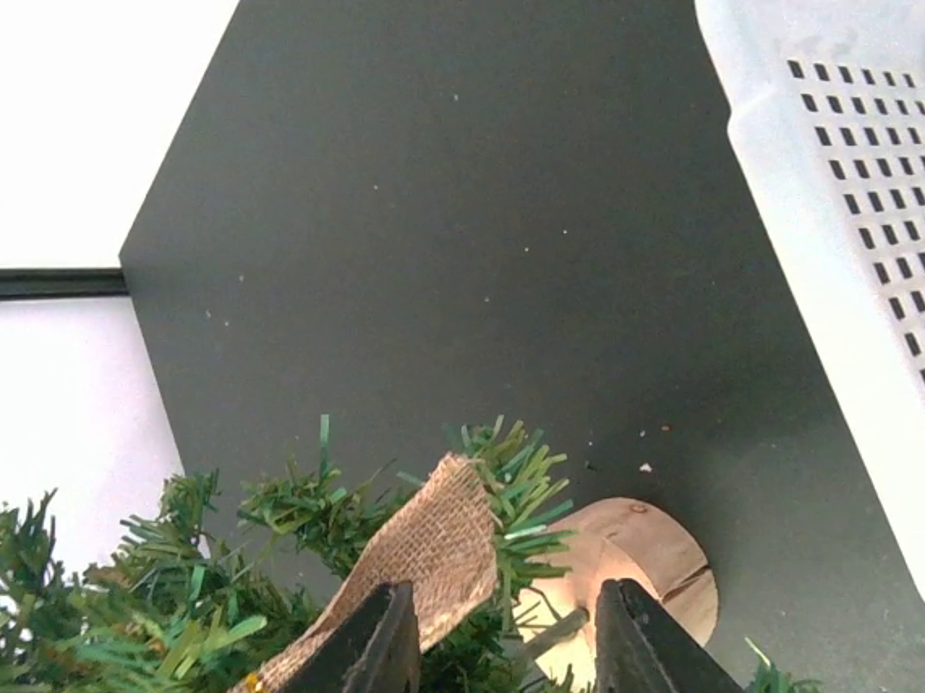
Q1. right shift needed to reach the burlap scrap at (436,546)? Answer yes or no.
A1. no

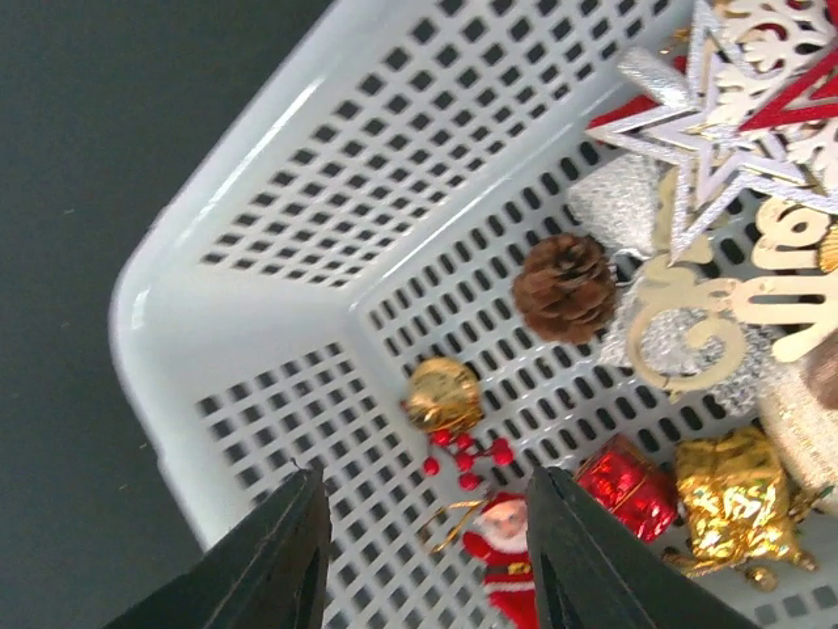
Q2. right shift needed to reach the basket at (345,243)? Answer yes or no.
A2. no

